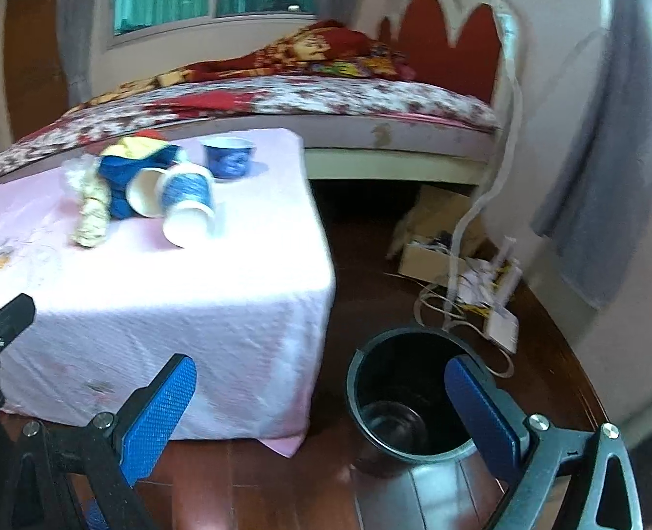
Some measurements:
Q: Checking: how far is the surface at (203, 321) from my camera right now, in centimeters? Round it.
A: Maybe 28 centimeters.
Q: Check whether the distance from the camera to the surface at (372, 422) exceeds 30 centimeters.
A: yes
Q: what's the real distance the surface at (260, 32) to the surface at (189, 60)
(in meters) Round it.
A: Somewhere around 0.53 meters.
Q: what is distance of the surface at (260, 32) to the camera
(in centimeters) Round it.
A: Somewhere near 159 centimeters.
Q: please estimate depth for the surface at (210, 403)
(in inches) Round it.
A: Approximately 15 inches.
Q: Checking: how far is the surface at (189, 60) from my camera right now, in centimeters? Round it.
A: The surface at (189, 60) sits about 159 centimeters away.
